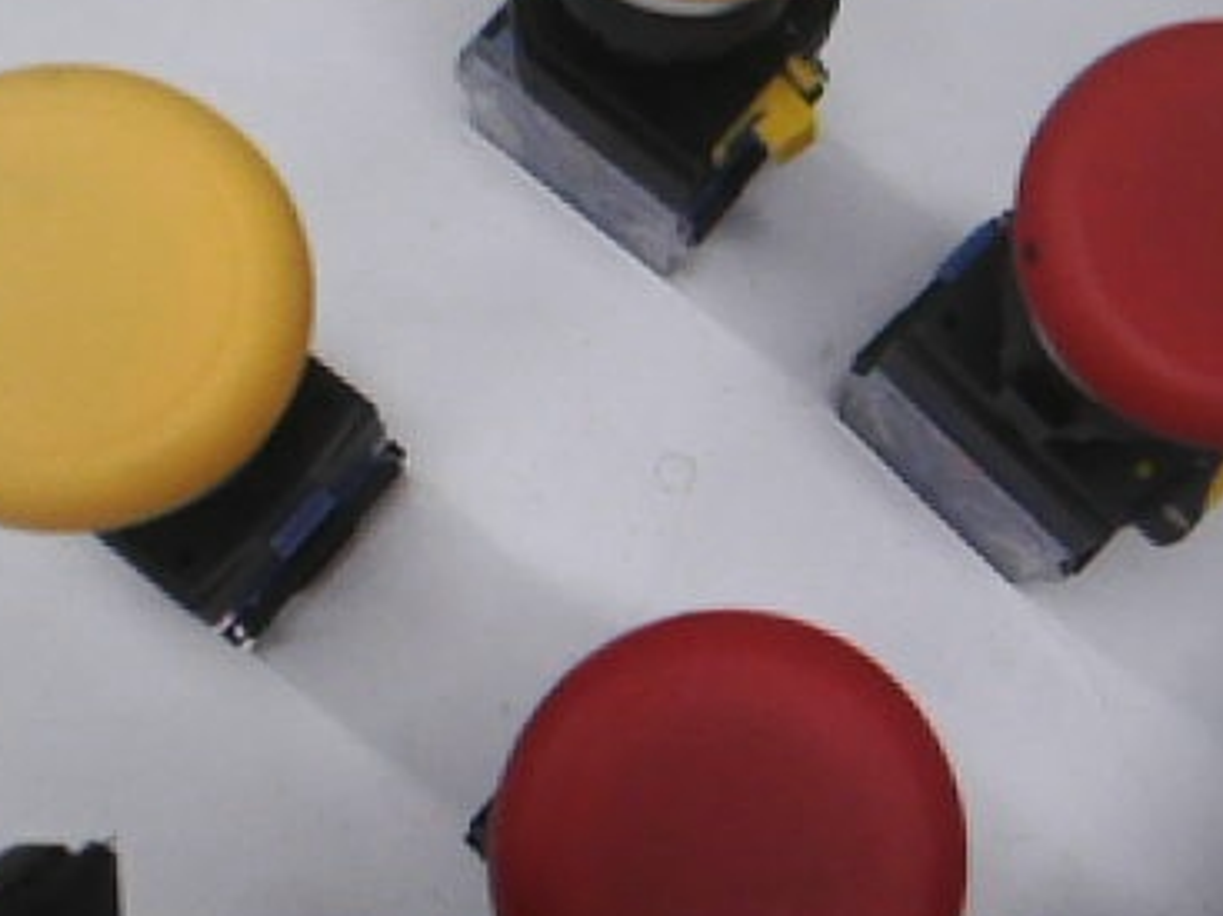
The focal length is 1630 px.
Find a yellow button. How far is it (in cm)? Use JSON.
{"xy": [64, 261], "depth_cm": 13.0}
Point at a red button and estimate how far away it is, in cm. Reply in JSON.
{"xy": [731, 811], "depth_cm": 12.8}
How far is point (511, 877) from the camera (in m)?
0.127
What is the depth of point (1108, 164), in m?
0.141
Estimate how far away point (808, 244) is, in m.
0.216
